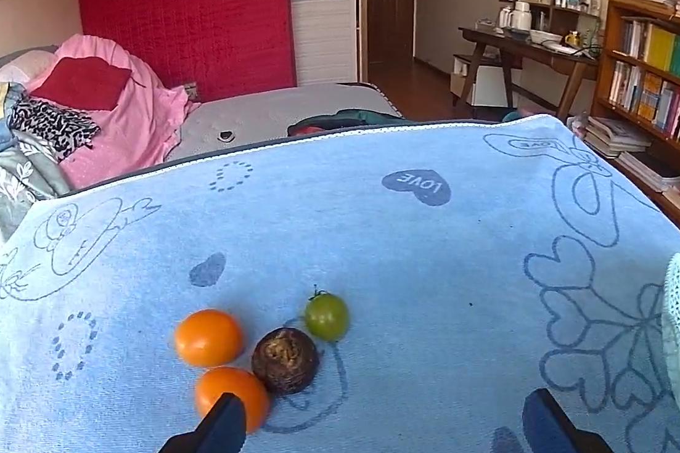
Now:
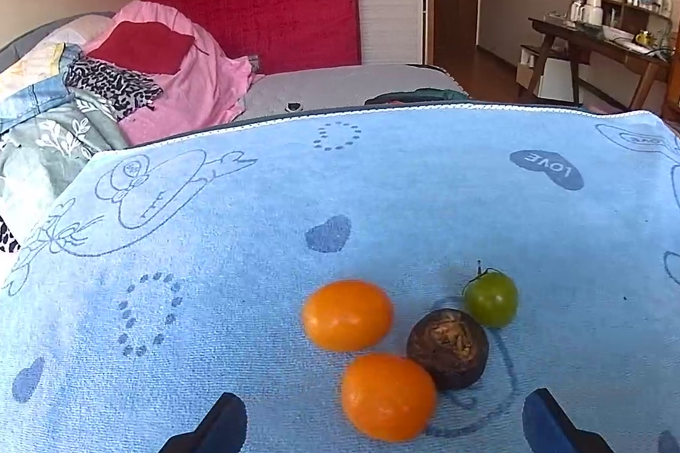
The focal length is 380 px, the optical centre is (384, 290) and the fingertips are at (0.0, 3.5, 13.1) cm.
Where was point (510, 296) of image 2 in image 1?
[340, 313]
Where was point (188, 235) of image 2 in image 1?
[103, 278]
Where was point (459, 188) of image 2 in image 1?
[327, 216]
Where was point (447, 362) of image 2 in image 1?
[276, 372]
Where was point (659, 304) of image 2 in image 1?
[512, 306]
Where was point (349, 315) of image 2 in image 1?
[201, 338]
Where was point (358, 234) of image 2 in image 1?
[231, 268]
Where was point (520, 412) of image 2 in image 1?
[347, 412]
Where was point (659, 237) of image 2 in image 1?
[524, 241]
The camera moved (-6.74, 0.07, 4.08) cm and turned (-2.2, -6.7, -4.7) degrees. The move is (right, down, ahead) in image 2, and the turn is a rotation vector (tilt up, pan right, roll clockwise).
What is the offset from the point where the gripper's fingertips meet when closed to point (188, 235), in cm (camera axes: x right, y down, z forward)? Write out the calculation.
Match in image 1: (103, 278)
Lens distortion: too large to triangulate
Estimated depth ≈ 25.2 cm
Right of the camera ≈ -14.4 cm
Down from the camera ≈ -4.1 cm
Offset = (right, down, depth) − fingertips = (-14.4, -4.1, 25.2) − (0.0, 3.5, 13.1) = (-14.4, -7.6, 12.1) cm
Between the fingers? no
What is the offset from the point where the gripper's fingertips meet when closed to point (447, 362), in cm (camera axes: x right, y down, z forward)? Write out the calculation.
Match in image 1: (276, 372)
Lens distortion: small
Without the rotation = (276, 372) rotated by (2.2, 6.7, 4.7) degrees = (318, 348)
Disparity in x = 318 − 447 = -129 px
Pixels from centre = 318 − 384 = -66 px
Depth = (focal length × move right − pixels from centre × move ahead) / disparity = (380 × (-6.74) − (-66) × 4.08) / (-129) = (-2561.2 − (-269.28)) / (-129) = -2291.92 / (-129) = 17.8 cm
Right of the camera = (x − centre x) × depth / focal length = (447 − 384) × 17.8 / 380 = 3.0 cm
Down from the camera = (y − centre y) × depth / focal length = (362 − 290) × 17.8 / 380 = 3.4 cm
Offset = (right, down, depth) − fingertips = (3.0, 3.4, 17.8) − (0.0, 3.5, 13.1) = (3.0, -0.1, 4.7) cm
Between the fingers? no
